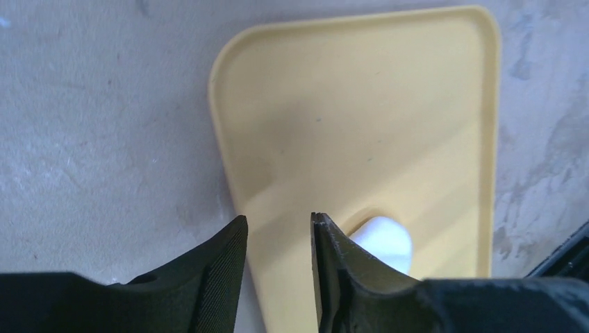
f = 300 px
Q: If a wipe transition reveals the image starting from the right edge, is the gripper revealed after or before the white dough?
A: After
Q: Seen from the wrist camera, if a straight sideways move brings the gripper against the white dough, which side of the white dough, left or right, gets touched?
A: Left
